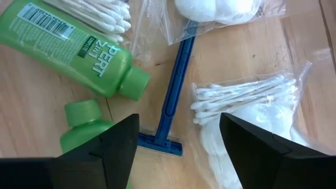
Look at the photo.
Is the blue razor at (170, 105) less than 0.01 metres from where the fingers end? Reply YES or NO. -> NO.
